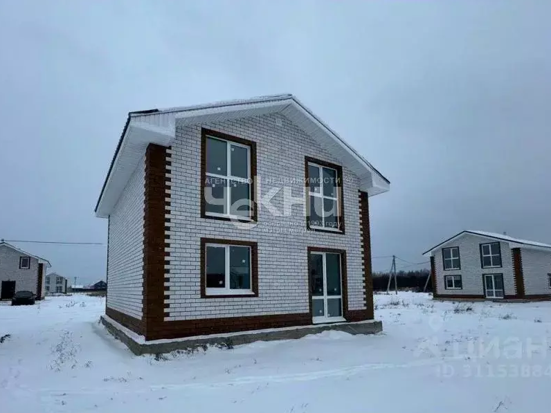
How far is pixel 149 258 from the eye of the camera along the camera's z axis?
339 inches

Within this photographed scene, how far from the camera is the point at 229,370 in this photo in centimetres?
745

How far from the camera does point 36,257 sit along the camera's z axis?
3663 centimetres

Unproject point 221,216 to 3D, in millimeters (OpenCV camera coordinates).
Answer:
(-1319, 235, 10020)

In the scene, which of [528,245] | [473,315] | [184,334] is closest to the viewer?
[184,334]

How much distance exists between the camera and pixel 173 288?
8846mm

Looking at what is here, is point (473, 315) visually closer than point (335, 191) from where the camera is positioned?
No

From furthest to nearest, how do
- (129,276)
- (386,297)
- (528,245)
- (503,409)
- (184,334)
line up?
(386,297) → (528,245) → (129,276) → (184,334) → (503,409)

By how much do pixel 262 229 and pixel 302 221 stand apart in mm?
1446

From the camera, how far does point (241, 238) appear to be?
33.3 feet

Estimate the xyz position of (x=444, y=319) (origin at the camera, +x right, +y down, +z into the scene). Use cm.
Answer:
(677, 454, 1626)

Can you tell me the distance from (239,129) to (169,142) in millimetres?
2193

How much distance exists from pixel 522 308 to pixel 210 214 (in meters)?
21.4

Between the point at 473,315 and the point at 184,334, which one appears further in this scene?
the point at 473,315

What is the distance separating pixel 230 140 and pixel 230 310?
4296mm

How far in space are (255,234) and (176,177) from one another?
2479 mm

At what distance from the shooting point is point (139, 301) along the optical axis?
30.4ft

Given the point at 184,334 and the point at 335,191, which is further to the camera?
the point at 335,191

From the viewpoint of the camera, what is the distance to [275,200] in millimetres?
11062

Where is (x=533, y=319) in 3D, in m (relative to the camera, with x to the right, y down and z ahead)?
(10.39, 4.57, 16.35)

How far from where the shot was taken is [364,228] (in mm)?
13299

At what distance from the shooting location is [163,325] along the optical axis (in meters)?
8.58

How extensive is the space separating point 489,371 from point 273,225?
19.1 ft
